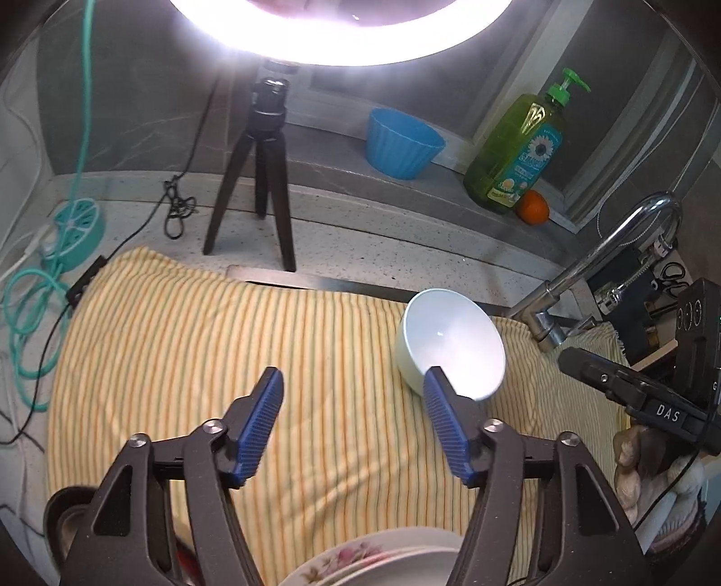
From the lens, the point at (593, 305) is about 18.3 inches away.
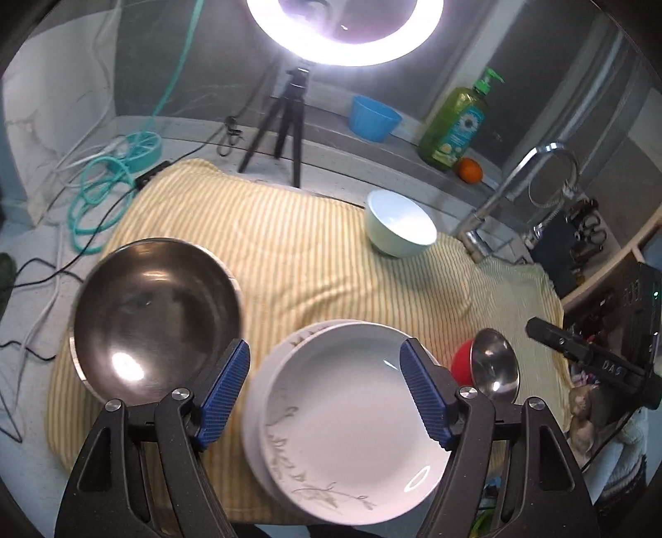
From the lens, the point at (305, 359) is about 7.4 inches away.
